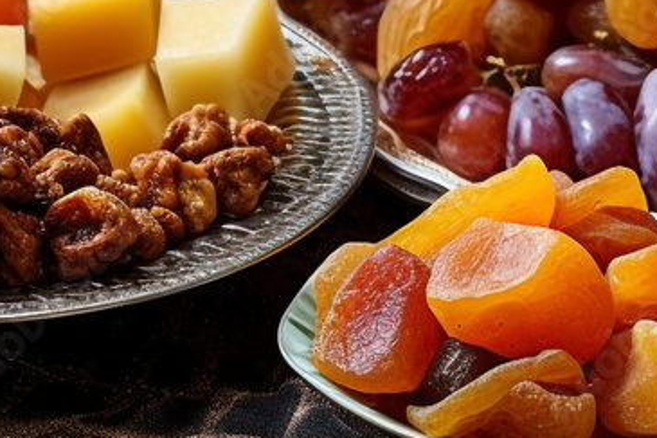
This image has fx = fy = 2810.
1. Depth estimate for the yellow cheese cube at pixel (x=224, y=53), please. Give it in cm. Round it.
~69 centimeters
